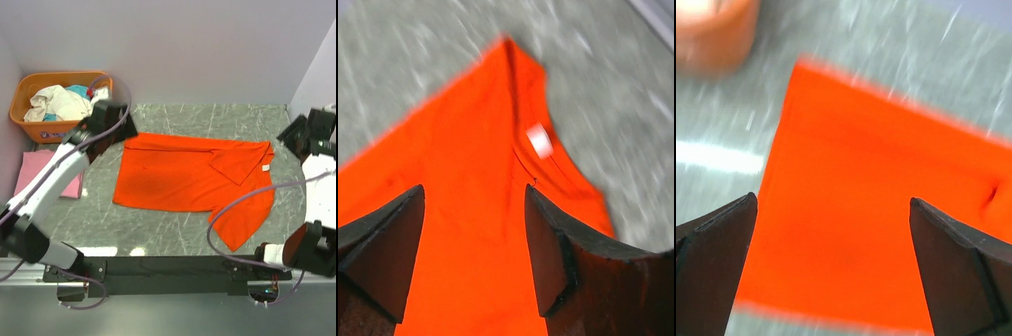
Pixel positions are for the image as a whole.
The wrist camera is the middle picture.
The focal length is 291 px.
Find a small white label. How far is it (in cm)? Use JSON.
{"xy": [539, 141], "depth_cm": 34.7}
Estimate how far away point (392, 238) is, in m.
0.099
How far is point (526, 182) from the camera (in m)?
0.362
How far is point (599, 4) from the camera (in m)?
0.321
